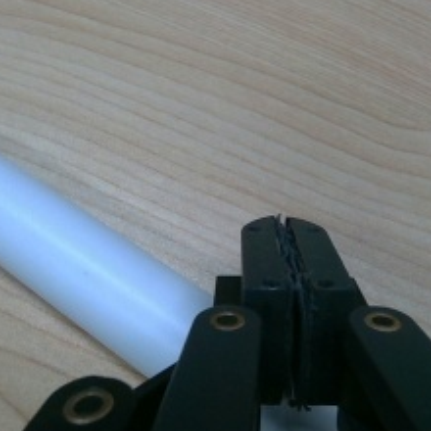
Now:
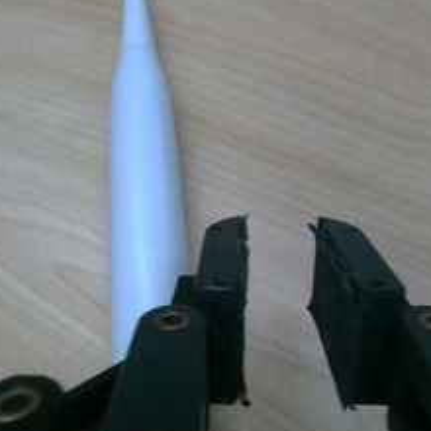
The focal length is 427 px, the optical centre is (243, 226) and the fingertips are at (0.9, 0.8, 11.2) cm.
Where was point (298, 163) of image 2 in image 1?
[253, 199]
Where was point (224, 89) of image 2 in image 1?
[167, 104]
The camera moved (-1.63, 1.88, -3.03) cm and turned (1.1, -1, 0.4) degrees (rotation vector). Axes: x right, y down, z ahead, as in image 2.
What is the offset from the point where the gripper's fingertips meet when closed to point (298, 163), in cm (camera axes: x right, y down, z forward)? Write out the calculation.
Same point in image 1: (253, 199)
Lens distortion: small
Without the rotation = (253, 199) rotated by (-1.1, 1, -0.4) degrees = (260, 207)
Disparity in y = 207 - 163 = 44 px
Pixels from centre = 207 - 226 = -19 px
Depth = (focal length · move down - pixels from centre · move ahead) / disparity = (427 · 1.88 - (-19) · (-3.03)) / 44 = (802.76 - 57.57) / 44 = 745.19 / 44 = 16.9 cm
Right of the camera = (x - centre x) · depth / focal length = (298 - 243) · 16.9 / 427 = 2.2 cm
Down from the camera = (y - centre y) · depth / focal length = (163 - 226) · 16.9 / 427 = -2.5 cm
From the fingertips = (right, down, depth) - fingertips = (2.2, -2.5, 16.9) - (0.9, 0.8, 11.2) = (1.3, -3.3, 5.7) cm
Is that point where the fingertips would close? no
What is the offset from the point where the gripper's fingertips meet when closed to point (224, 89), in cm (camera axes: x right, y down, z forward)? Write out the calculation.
Same point in image 1: (167, 104)
Lens distortion: small
Without the rotation = (167, 104) rotated by (-1.1, 1, -0.4) degrees = (174, 114)
Disparity in x = 174 - 224 = -50 px
Pixels from centre = 174 - 243 = -69 px
Depth = (focal length · move right - pixels from centre · move ahead) / disparity = (427 · (-1.63) - (-69) · (-3.03)) / (-50) = (-696.01 - 209.07) / (-50) = -905.08 / (-50) = 18.1 cm
Right of the camera = (x - centre x) · depth / focal length = (224 - 243) · 18.1 / 427 = -0.8 cm
Down from the camera = (y - centre y) · depth / focal length = (89 - 226) · 18.1 / 427 = -5.8 cm
From the fingertips = (right, down, depth) - fingertips = (-0.8, -5.8, 18.1) - (0.9, 0.8, 11.2) = (-1.7, -6.6, 6.9) cm
Is that point where the fingertips would close? no
